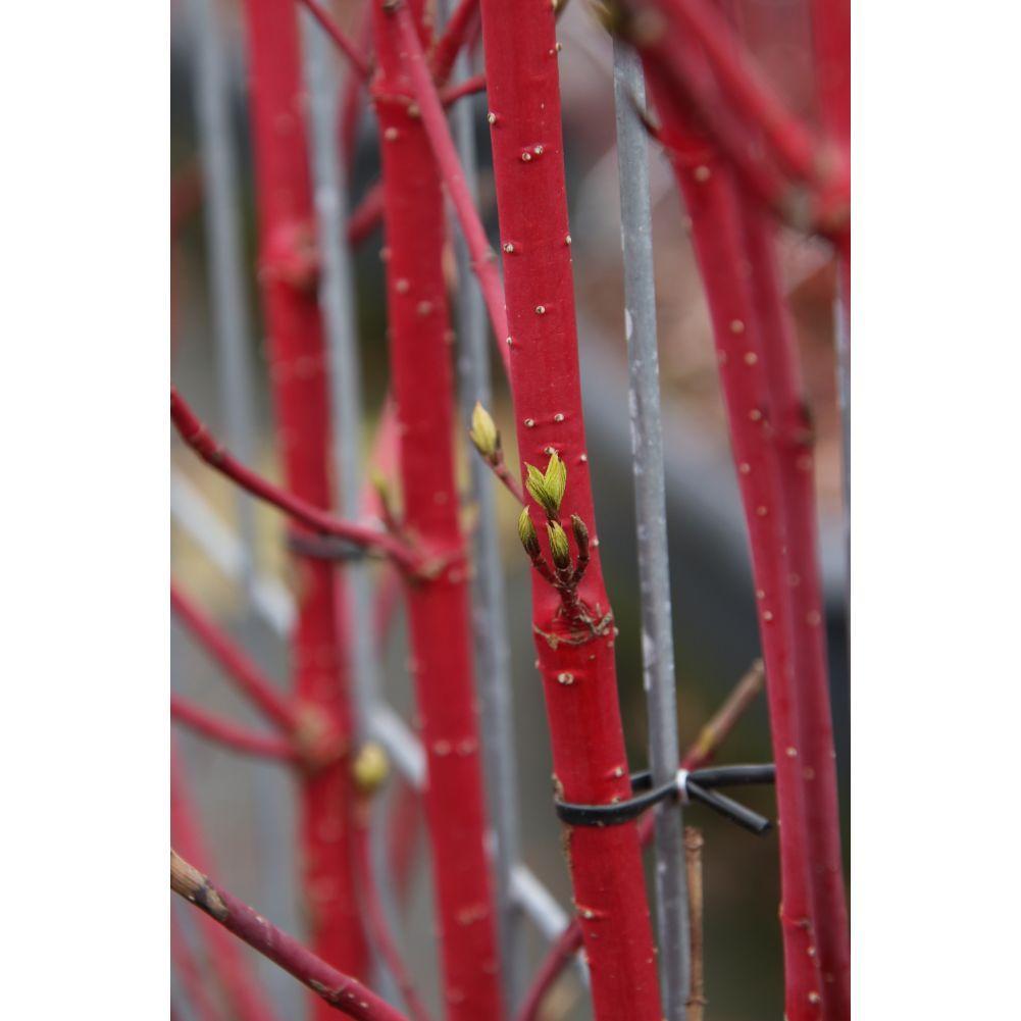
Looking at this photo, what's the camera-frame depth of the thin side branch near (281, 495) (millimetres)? Roughly 400 mm from the viewpoint.
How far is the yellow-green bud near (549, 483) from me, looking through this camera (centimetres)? Around 32.9 cm.
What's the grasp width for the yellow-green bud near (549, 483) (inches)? Best guess: 0.3 in.
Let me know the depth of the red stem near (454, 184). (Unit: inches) The depth is 14.4 in.
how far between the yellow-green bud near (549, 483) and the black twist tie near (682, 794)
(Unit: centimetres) It's about 8.2 cm.
